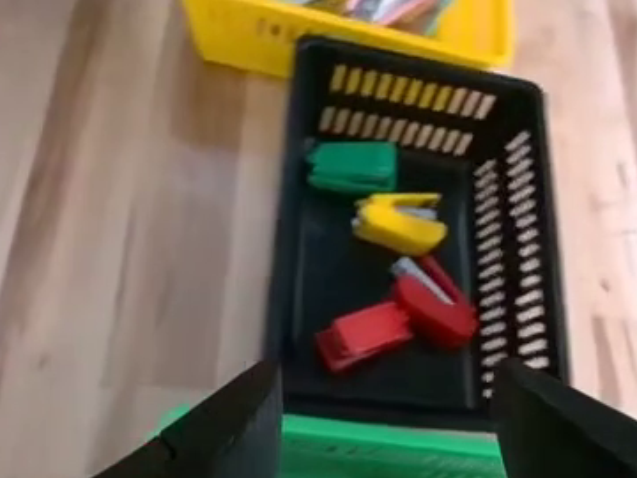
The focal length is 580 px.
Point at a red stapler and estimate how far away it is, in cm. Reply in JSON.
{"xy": [430, 300], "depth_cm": 24.4}
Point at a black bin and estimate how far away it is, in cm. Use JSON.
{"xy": [459, 115], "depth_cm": 26.6}
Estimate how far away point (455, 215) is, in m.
0.282
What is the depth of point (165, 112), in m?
0.270
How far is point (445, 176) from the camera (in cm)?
28.8
